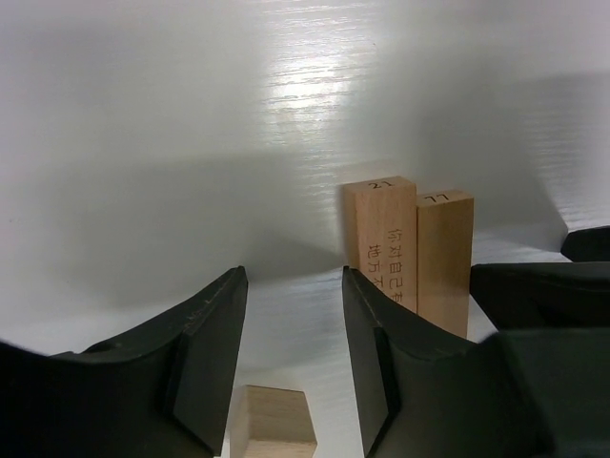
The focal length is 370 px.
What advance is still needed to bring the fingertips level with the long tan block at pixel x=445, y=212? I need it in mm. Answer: roughly 16 mm
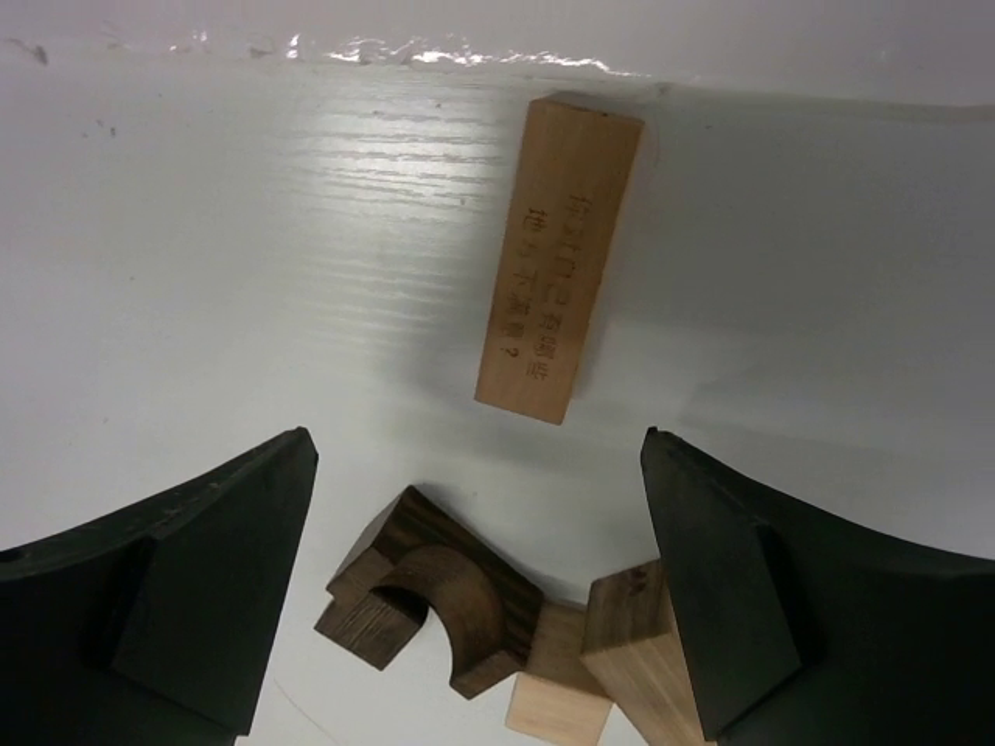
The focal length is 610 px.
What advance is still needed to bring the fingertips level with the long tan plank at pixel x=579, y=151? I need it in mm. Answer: roughly 35 mm
